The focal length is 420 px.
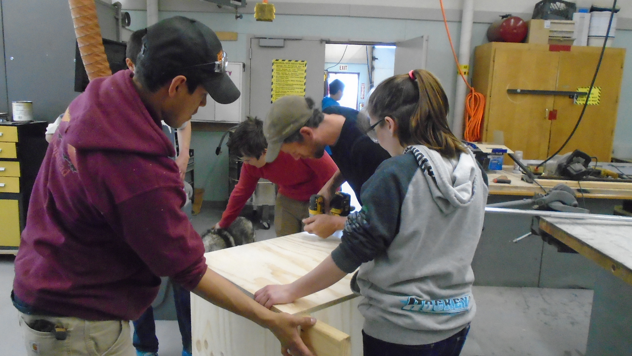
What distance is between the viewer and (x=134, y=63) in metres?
1.65

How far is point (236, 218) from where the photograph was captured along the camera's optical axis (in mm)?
2213

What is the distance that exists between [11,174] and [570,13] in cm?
538

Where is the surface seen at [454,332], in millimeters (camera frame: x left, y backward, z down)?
(-315, -949, 349)

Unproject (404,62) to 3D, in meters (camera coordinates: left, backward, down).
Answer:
(-0.96, -4.55, -1.26)

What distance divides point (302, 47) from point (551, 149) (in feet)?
9.63

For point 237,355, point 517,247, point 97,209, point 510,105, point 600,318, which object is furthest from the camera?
point 510,105

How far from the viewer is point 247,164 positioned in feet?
6.88

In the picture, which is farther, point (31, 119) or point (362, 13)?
point (362, 13)

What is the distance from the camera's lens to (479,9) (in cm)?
473

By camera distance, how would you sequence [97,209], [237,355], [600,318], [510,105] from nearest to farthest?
1. [97,209]
2. [237,355]
3. [600,318]
4. [510,105]

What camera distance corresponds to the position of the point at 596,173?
283 cm

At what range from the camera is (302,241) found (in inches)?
60.7

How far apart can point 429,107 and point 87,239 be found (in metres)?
0.79

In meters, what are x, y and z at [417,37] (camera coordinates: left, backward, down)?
(-1.09, -4.53, -1.52)

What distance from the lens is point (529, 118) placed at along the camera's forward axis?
4398 millimetres

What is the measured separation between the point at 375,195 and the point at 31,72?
147 inches

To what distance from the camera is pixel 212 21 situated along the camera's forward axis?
4.75 metres

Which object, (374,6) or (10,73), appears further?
(374,6)

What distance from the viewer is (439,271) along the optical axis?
2.87 feet

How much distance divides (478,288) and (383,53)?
6486mm

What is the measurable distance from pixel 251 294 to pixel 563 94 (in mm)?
4395

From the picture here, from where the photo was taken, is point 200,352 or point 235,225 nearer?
point 200,352
